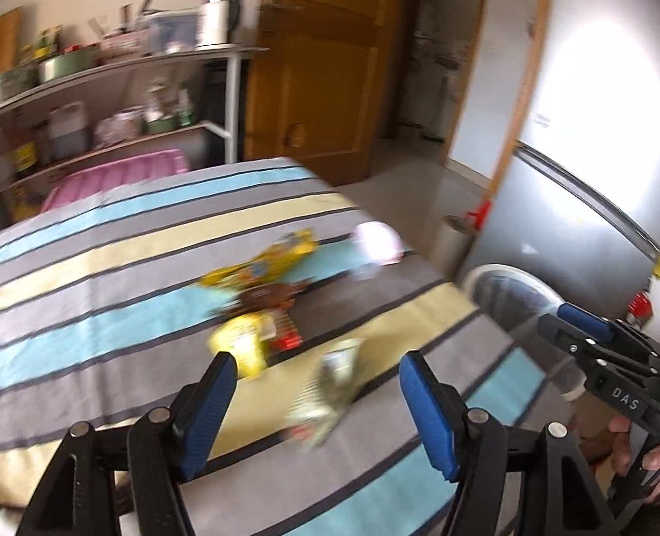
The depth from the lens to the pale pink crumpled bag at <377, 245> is 28.5 centimeters.
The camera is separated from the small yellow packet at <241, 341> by 18.5 centimeters.
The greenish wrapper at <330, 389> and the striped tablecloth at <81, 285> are 25.0 centimeters apart.
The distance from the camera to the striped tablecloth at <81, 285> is 21.1 centimeters.
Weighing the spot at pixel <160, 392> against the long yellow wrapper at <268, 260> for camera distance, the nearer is the spot at pixel <160, 392>.
